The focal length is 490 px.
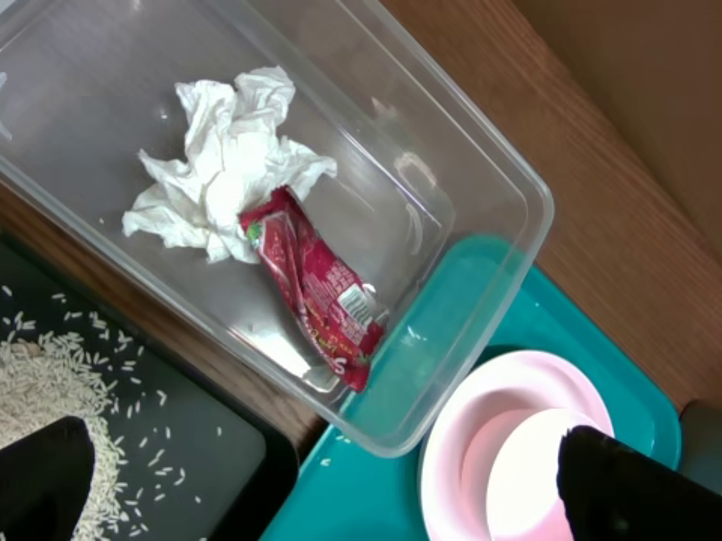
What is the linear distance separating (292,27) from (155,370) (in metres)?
0.240

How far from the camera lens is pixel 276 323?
12.80 inches

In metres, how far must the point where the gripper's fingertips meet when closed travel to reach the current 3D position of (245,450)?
0.244

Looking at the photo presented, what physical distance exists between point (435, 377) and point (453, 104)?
15.5 cm

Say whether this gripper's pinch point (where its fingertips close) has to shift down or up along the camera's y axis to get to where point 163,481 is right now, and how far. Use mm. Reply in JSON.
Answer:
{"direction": "down", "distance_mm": 96}

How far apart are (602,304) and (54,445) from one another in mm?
465

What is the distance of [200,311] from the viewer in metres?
0.300

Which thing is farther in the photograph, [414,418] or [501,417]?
[501,417]

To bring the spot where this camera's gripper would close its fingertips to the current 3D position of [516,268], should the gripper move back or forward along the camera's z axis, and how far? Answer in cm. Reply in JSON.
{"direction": "forward", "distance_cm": 19.3}

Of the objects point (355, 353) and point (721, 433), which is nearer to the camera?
point (355, 353)

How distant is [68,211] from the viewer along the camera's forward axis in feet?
0.872

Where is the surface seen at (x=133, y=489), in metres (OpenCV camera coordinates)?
(-0.138, 0.132, 0.284)

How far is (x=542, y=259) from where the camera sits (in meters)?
0.432

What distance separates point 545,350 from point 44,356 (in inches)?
14.59

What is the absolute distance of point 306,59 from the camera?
339mm

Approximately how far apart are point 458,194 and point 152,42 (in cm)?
23.2

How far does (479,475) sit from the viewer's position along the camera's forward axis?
0.344 m

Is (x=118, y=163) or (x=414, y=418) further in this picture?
(x=118, y=163)

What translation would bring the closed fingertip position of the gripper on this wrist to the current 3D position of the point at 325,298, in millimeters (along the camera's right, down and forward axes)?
(-16, -16, 219)

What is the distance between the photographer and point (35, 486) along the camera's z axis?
0.242 ft

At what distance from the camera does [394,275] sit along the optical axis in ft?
1.195

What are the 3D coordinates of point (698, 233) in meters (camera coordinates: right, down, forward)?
(0.344, -0.038, 0.519)

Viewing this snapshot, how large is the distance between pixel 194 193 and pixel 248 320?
94 mm

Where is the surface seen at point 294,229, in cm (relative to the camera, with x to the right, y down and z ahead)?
(-3.8, -2.4, 27.7)

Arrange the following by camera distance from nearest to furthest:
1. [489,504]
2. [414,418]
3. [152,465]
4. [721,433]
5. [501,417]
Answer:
1. [414,418]
2. [152,465]
3. [489,504]
4. [501,417]
5. [721,433]

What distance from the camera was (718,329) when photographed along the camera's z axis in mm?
522

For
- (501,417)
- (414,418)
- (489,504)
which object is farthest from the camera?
(501,417)
